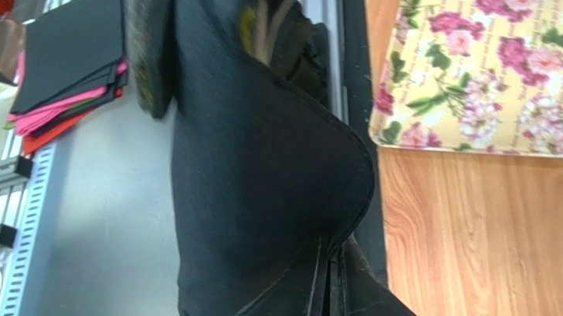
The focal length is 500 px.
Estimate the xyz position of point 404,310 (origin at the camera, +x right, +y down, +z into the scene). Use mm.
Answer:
(22, 28, 87)

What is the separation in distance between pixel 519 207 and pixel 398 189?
0.379 feet

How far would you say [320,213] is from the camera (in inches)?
4.80

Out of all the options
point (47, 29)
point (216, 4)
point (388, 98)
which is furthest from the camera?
point (47, 29)

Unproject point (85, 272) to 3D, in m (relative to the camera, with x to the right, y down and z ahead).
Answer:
(-0.247, 0.146, 0.654)

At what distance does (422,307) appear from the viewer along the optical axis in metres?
0.427

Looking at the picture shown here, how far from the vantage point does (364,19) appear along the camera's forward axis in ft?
1.994

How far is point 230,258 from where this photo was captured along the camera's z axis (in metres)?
0.123

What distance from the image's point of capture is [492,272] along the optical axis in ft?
1.343

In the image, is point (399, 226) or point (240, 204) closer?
point (240, 204)

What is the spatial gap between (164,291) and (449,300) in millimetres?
321

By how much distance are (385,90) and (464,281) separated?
0.219m

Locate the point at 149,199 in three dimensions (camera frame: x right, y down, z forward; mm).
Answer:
(-165, 54, 652)

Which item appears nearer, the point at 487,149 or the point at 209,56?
the point at 209,56

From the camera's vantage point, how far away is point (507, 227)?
419 millimetres

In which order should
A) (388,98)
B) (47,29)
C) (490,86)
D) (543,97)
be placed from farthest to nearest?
(47,29)
(388,98)
(490,86)
(543,97)

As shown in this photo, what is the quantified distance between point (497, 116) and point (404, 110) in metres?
0.095

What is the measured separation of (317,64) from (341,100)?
50mm

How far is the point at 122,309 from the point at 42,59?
480 millimetres

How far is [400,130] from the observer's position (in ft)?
1.677

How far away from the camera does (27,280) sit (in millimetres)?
703

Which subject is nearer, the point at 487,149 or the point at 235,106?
the point at 235,106

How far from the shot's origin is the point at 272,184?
106 mm
